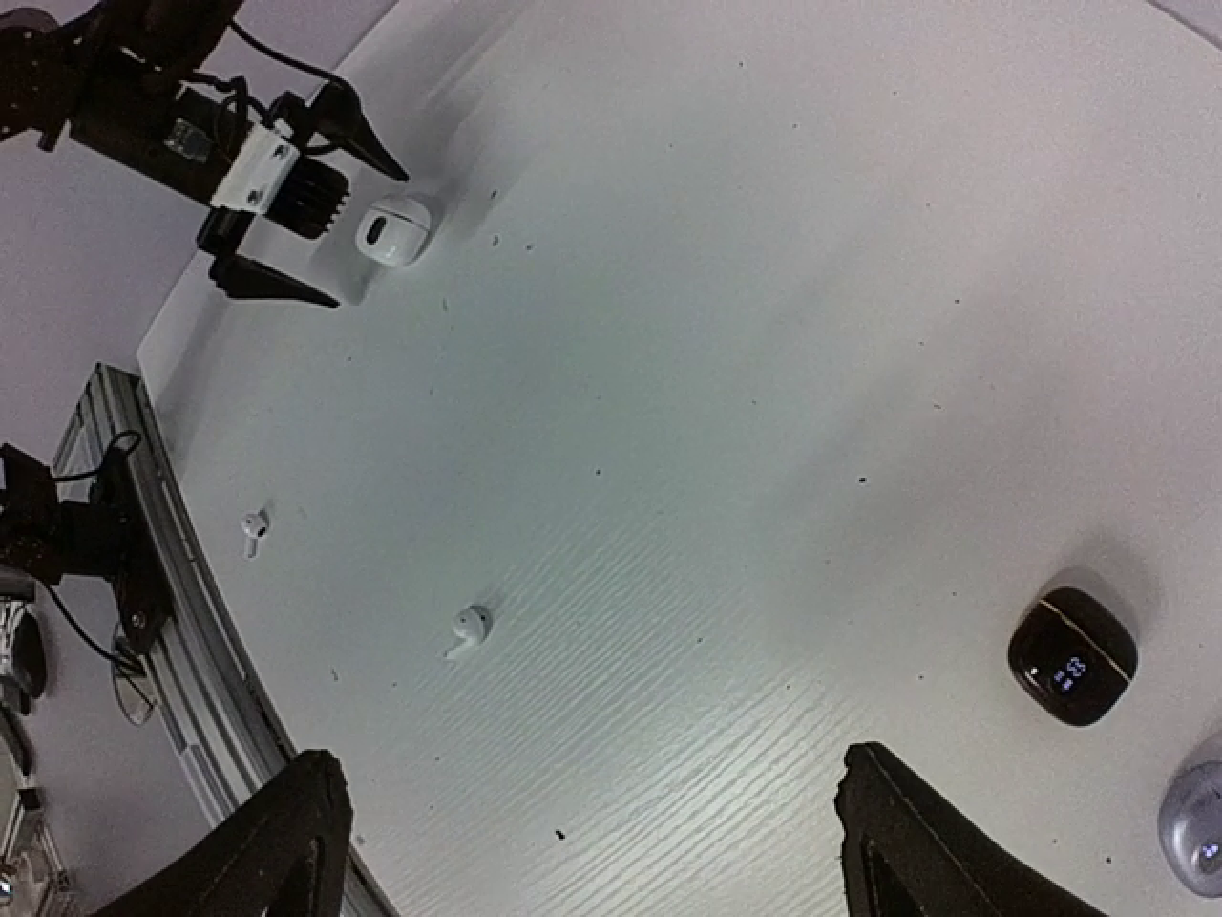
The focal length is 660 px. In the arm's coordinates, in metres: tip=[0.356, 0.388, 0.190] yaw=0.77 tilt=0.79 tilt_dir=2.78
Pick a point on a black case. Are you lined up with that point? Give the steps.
Black case: at (1072, 663)
Going straight down, the gripper lands at: (774, 676)
Error right in the picture ≈ 0.123 m
Error up in the picture ≈ -0.004 m
Picture right, in the arm's axes = (cos(yaw), sin(yaw)) = (cos(0.77), sin(0.77)) = (0.718, 0.696)
Picture up, in the arm's axes = (-sin(yaw), cos(yaw)) = (-0.696, 0.718)
Move = error right × picture right + error up × picture up = 0.123 × (0.718, 0.696) + (-0.004) × (-0.696, 0.718) = (0.091, 0.083) m
Target = tip + move = (0.356, 0.388) + (0.091, 0.083) = (0.447, 0.471) m
Distance to move = √(0.091² + 0.083²) = 0.123 m
Lined up (within 0.02 m)? 0.123 ≥ 0.02, so no
